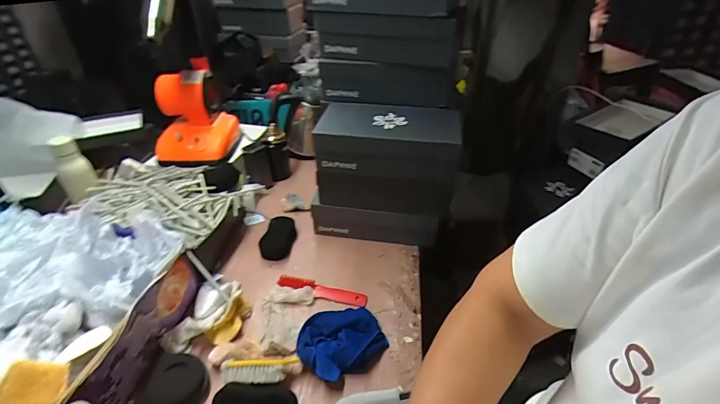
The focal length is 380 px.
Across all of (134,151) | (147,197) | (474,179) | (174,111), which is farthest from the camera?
(474,179)

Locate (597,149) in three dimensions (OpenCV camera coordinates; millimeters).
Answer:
(652, -144, 1055)

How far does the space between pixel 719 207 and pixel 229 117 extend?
3.501ft

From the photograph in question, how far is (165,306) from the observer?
27.38 inches

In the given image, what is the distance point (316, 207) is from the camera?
868 millimetres

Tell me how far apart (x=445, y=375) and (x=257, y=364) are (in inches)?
15.80

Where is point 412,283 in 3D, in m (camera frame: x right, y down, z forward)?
(0.110, 0.170, 0.803)

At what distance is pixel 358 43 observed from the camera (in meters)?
0.796

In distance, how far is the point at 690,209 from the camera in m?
0.205

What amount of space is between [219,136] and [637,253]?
3.226ft

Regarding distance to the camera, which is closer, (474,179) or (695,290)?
(695,290)

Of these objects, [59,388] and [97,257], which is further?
[97,257]

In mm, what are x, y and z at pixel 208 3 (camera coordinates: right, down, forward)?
(-519, -683, 1322)

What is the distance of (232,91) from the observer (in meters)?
1.170

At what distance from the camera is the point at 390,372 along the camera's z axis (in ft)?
2.148

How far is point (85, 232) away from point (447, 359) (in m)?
0.599

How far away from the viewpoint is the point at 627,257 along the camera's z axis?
0.240m

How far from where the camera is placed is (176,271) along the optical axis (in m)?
0.714

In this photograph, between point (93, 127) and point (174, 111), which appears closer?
point (174, 111)

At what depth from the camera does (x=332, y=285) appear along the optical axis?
80.8 cm

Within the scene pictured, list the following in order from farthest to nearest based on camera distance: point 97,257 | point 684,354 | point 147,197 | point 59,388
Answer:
point 147,197
point 97,257
point 59,388
point 684,354

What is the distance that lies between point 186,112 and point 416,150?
587 millimetres

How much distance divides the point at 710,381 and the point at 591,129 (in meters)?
1.020
